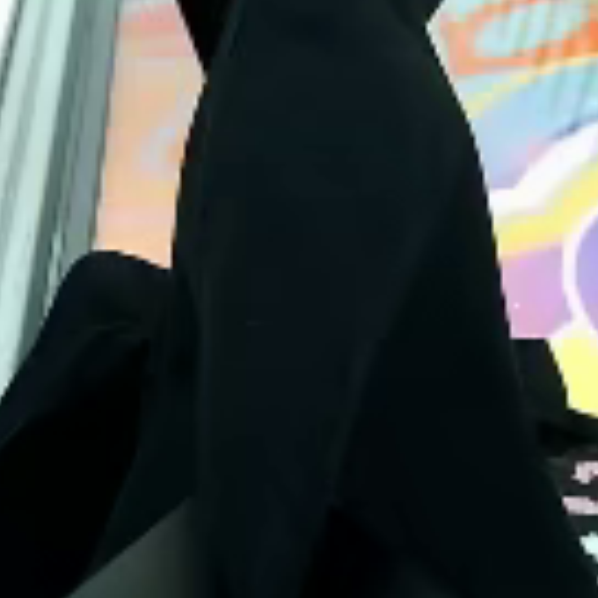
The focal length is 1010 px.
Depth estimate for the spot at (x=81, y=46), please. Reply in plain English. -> 715 millimetres from the camera.
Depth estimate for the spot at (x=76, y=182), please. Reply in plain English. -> 600 millimetres from the camera.
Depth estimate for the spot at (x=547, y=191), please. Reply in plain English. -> 605 millimetres from the camera.
